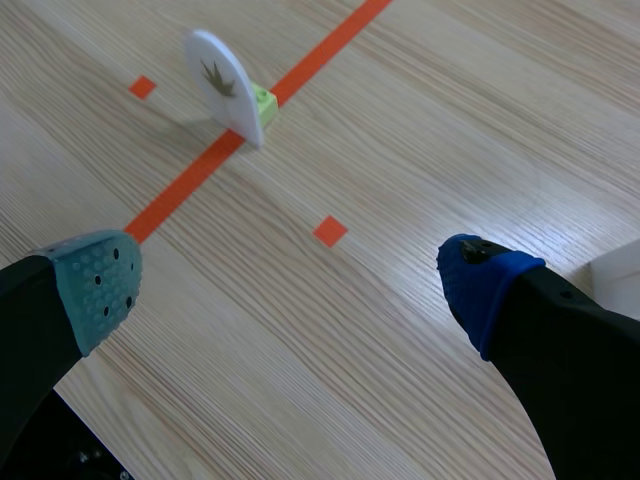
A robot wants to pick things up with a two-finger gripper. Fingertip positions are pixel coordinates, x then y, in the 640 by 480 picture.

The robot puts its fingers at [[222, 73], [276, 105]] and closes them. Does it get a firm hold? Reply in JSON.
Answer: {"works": false, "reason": "finger_hits_object"}

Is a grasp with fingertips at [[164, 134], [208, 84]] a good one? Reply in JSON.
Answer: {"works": false, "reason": "misses"}

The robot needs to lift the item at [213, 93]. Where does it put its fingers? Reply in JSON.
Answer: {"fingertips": [[179, 55], [262, 95]]}

